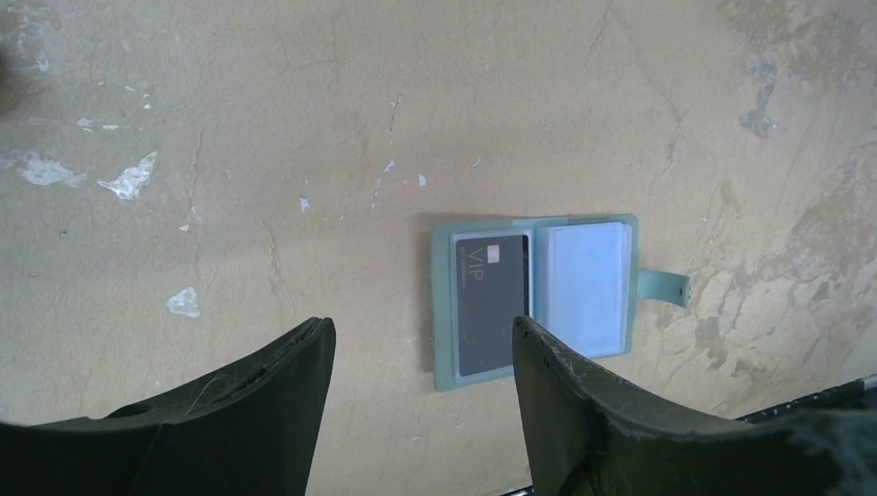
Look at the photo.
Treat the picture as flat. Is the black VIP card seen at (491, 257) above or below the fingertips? above
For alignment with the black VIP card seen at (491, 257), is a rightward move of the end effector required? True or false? true
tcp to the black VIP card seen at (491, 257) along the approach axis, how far approximately 102 millimetres
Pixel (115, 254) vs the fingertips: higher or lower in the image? higher
